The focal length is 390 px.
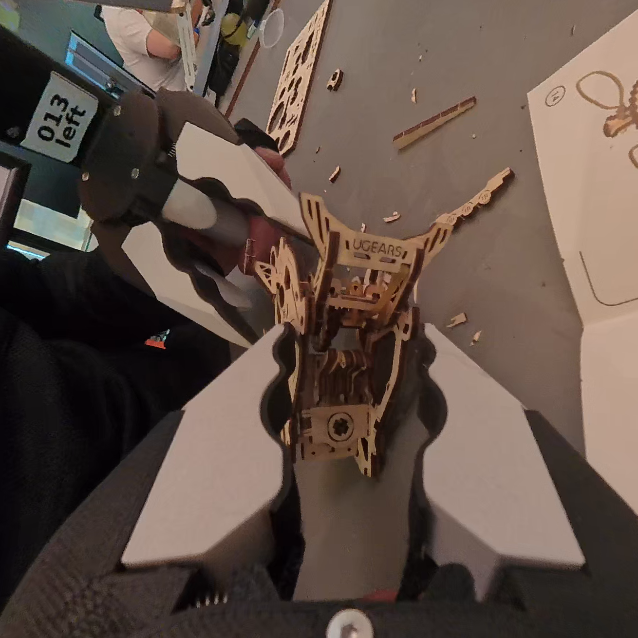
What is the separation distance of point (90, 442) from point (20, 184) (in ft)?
2.298

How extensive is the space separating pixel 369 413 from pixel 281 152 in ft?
1.025

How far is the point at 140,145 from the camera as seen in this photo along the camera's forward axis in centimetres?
22.8

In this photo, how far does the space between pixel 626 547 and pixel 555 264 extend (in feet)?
0.331

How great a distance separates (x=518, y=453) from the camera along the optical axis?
0.244ft

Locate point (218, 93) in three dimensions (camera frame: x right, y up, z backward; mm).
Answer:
(-170, 391, -772)

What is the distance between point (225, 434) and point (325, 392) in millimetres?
84

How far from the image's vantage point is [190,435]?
0.277ft

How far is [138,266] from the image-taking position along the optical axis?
0.222m

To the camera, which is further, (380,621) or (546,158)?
(546,158)

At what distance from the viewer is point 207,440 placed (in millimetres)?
83

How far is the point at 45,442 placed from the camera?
10.07 inches

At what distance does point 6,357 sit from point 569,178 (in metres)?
0.340

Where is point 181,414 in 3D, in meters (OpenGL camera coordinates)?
(-0.031, -0.023, -0.091)

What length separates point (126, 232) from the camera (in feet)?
0.758

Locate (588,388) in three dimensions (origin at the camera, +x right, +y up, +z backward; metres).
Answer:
(0.076, -0.020, -0.101)

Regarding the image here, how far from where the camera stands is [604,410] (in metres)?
0.095

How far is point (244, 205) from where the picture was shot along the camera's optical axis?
196mm

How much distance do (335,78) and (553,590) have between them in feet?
1.245
